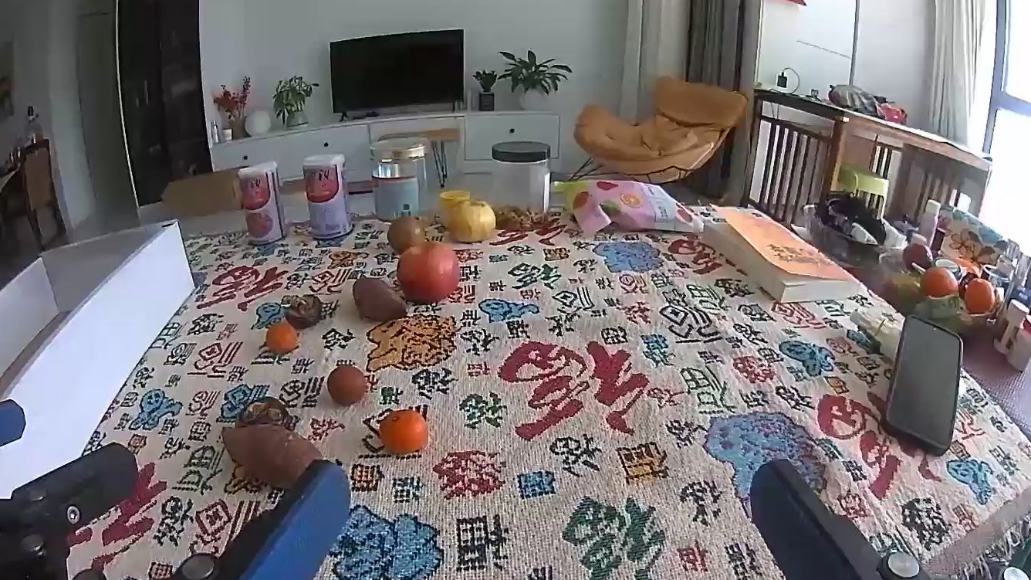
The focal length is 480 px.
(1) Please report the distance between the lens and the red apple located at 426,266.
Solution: 18.4 inches
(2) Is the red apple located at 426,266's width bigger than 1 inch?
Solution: yep
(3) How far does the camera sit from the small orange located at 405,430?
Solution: 12.1 inches
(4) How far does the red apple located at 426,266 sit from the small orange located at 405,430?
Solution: 8.2 inches
